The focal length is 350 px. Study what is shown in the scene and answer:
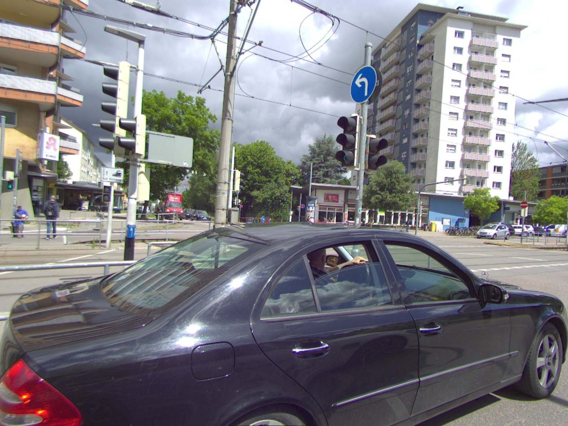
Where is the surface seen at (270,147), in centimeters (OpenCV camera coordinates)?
(-245, -1148, 6386)

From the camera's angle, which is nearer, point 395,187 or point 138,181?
point 138,181

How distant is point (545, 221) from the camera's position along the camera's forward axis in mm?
55451

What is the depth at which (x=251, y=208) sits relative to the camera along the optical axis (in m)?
60.4

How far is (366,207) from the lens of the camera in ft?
188

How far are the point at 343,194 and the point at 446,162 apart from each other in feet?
69.0

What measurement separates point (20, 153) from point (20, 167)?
456 centimetres

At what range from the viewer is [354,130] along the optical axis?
5.80m

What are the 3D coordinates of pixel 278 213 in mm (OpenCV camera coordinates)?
(-1025, 49, 57455)

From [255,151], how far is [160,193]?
1323 inches

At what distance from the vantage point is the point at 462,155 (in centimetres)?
6270

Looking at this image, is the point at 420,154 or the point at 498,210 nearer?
the point at 498,210

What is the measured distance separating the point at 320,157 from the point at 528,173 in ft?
152

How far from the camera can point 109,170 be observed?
1199 cm

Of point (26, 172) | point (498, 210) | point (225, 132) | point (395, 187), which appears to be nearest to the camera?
point (225, 132)

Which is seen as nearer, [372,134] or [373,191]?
[372,134]

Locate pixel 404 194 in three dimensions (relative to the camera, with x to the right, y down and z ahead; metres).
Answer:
(15.81, -2.30, 46.59)

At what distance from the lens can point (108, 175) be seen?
39.3 feet

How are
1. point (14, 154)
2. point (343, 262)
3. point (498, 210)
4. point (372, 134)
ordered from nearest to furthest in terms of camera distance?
point (343, 262) < point (372, 134) < point (14, 154) < point (498, 210)

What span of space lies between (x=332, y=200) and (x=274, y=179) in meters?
11.6

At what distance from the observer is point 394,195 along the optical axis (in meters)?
45.7

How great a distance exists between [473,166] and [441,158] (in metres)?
6.01

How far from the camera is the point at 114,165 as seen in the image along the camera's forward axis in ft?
39.5
